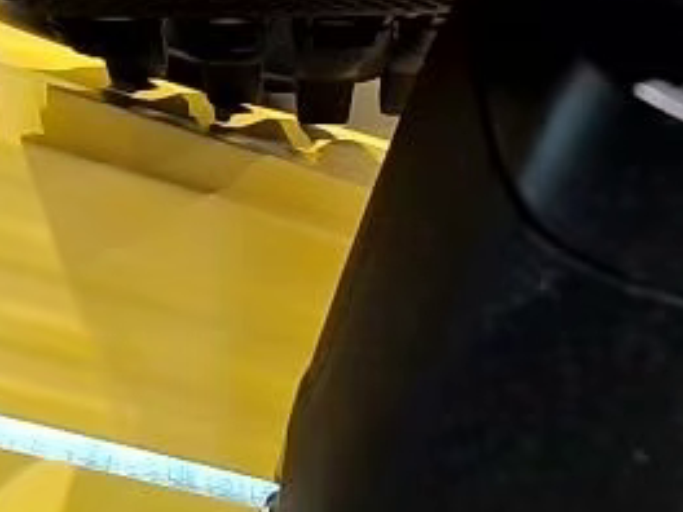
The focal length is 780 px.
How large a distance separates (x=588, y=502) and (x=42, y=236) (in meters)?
0.078

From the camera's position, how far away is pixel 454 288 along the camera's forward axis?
0.241 feet

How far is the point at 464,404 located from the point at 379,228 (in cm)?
1.9

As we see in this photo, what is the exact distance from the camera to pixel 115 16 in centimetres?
9.1

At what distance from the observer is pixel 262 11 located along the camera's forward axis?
8.7 centimetres

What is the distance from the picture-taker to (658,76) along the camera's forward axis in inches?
2.43

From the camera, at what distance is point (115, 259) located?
0.371 ft

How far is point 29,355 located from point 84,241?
21 millimetres

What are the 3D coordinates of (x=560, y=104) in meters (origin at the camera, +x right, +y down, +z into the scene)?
(0.017, -0.012, 0.064)

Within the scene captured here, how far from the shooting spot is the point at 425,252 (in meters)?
0.076

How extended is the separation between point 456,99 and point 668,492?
0.039 m

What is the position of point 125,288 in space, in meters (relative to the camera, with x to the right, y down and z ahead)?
(-0.032, 0.005, 0.115)

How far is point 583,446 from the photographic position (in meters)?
0.074

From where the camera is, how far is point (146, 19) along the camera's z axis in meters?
0.094

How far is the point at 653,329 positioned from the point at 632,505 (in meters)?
0.017

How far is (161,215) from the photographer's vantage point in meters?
0.111

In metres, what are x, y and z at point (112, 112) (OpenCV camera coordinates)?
(-0.032, -0.020, 0.105)
